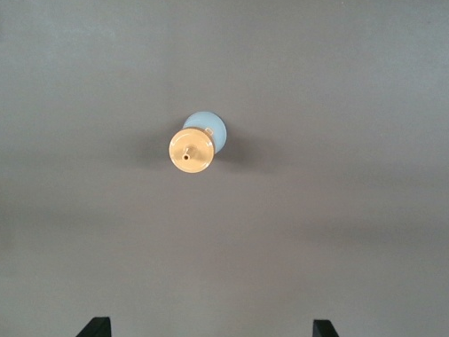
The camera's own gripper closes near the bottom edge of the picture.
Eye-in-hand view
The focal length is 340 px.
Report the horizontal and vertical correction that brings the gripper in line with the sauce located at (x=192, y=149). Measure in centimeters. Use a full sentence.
To point right at the sauce located at (x=192, y=149), I need to shift 4.0 cm left and 9.3 cm up.
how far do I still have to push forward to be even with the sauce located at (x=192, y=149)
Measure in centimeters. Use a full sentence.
The remaining forward travel before the fingers are even with the sauce located at (x=192, y=149) is 25.0 cm.
